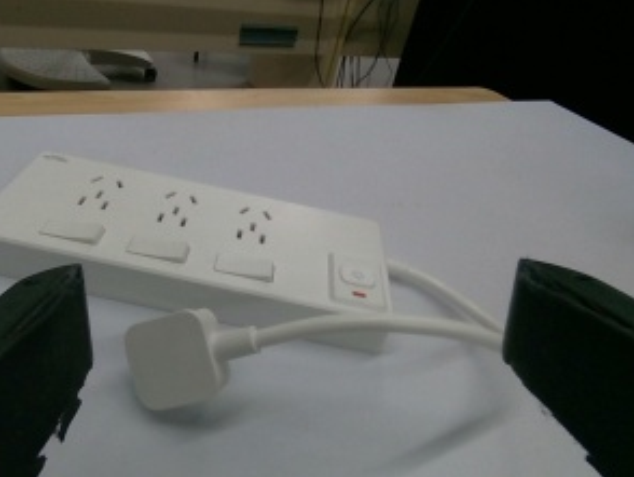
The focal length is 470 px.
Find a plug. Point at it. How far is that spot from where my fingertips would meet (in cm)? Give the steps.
Where the fingertips would meet: pixel (288, 286), depth ≈ 11.4 cm
Plug: pixel (180, 348), depth ≈ 18.1 cm
Ahead = object depth - fingertip depth = 18.1 - 11.4 = 6.7 cm
Right of the fingertips ≈ -3.6 cm
Down from the fingertips ≈ 2.9 cm
Distance = √(ahead² + right² + down²) = √(6.7² + (-3.6)² + 2.9²) = 8.1 cm
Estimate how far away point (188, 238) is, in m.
0.246
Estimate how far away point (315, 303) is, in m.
0.224
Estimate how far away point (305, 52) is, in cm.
160.9
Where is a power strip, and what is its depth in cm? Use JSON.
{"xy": [180, 244], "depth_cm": 23.7}
